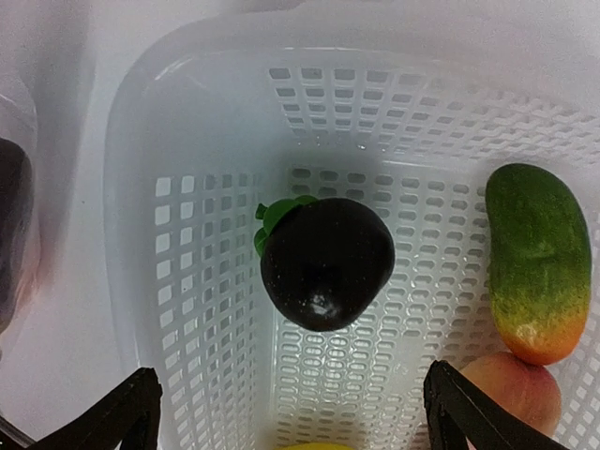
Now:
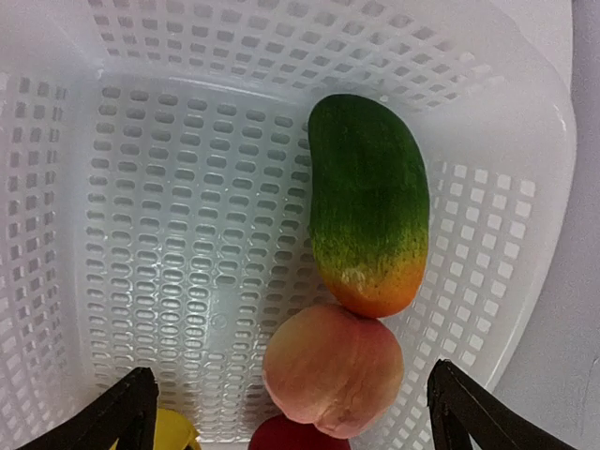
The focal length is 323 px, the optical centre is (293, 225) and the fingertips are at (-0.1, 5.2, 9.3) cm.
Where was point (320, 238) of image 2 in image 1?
[499, 298]
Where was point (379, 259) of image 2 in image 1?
[549, 316]
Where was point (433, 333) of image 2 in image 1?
[589, 377]
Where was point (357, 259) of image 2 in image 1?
[531, 316]
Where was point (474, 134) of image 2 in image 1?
out of view
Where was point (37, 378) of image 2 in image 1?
[219, 421]
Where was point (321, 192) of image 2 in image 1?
[500, 259]
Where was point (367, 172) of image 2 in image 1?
[540, 240]
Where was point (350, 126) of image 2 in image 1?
[524, 199]
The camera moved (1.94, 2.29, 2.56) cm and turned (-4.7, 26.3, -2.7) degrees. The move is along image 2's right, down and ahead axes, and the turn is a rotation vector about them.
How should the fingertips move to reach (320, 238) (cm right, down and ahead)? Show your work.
Match in image 1: (499, 298)
Lens distortion: too large to triangulate
Depth ~ 15.8 cm
Right of the camera = (x - centre x) * depth / focal length = (320 - 293) * 15.8 / 323 = 1.3 cm
Down from the camera = (y - centre y) * depth / focal length = (238 - 225) * 15.8 / 323 = 0.6 cm
Offset = (right, down, depth) - fingertips = (1.3, 0.6, 15.8) - (-0.1, 5.2, 9.3) = (1.4, -4.6, 6.5) cm
Would the fingertips close on that exact spot? no
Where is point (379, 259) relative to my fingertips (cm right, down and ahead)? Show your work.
Match in image 1: (549, 316)
Lens distortion: too large to triangulate
Depth ~ 14.8 cm
Right of the camera = (x - centre x) * depth / focal length = (379 - 293) * 14.8 / 323 = 3.9 cm
Down from the camera = (y - centre y) * depth / focal length = (259 - 225) * 14.8 / 323 = 1.6 cm
Offset = (right, down, depth) - fingertips = (3.9, 1.6, 14.8) - (-0.1, 5.2, 9.3) = (4.0, -3.6, 5.5) cm
Would the fingertips close on that exact spot? no
